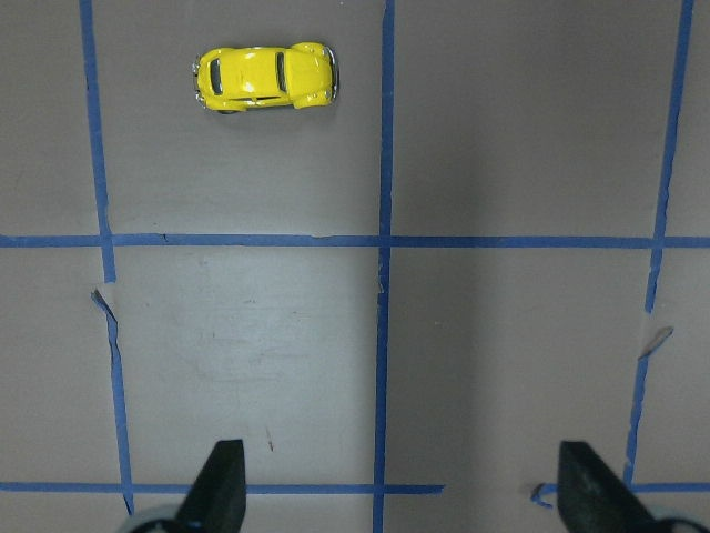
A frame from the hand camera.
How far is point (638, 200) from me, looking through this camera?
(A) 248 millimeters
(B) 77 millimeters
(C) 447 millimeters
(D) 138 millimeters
(C) 447 millimeters
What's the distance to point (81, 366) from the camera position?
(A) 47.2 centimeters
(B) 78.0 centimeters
(A) 47.2 centimeters
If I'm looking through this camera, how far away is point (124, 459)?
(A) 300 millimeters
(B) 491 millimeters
(B) 491 millimeters
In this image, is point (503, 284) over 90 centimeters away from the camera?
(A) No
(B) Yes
(A) No
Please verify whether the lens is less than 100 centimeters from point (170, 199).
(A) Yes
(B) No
(A) Yes
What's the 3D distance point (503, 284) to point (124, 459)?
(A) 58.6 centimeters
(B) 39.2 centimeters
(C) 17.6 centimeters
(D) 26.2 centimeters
(B) 39.2 centimeters
